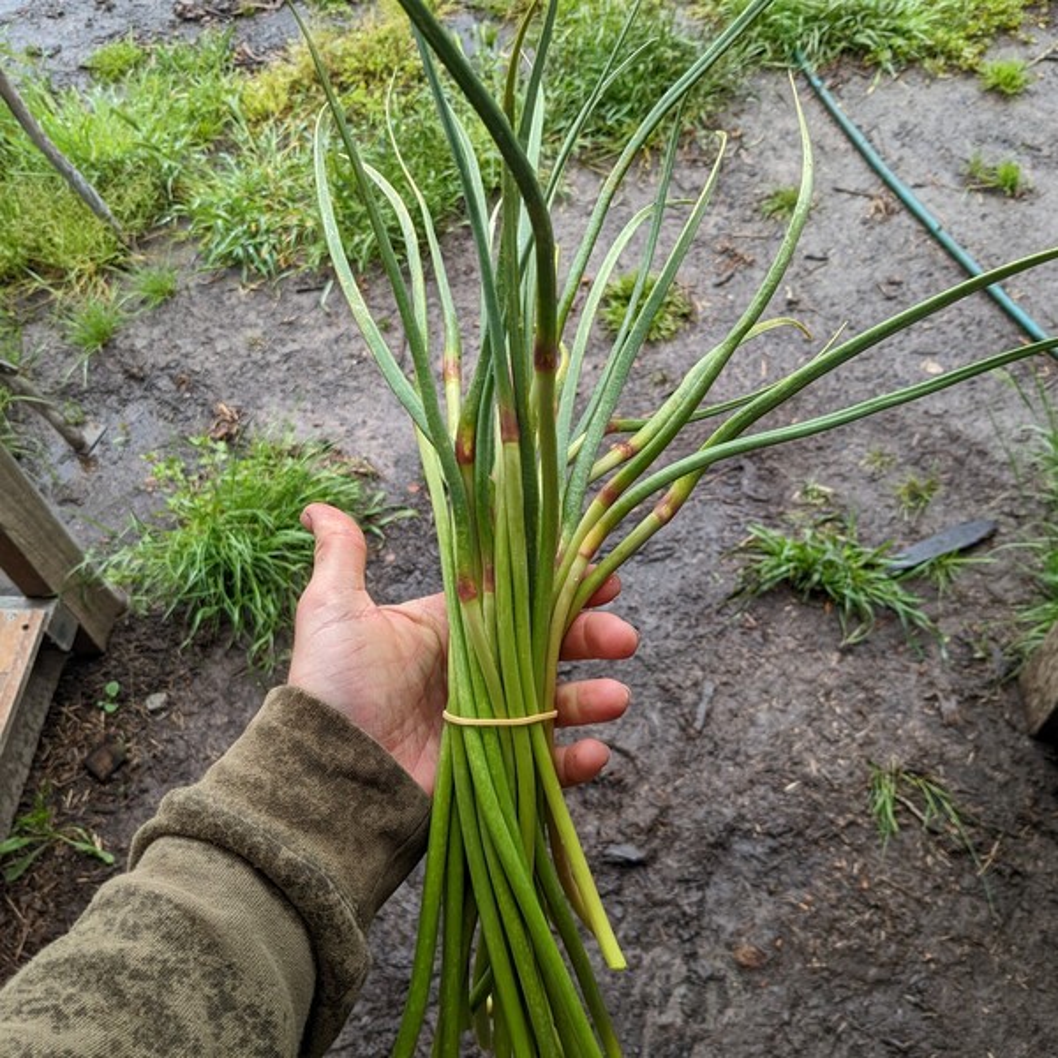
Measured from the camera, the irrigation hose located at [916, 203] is 233 cm away.
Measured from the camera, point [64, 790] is 185 cm away.
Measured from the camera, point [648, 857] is 174 cm away.
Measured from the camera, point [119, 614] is 198 cm away.
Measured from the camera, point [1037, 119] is 247 cm away.
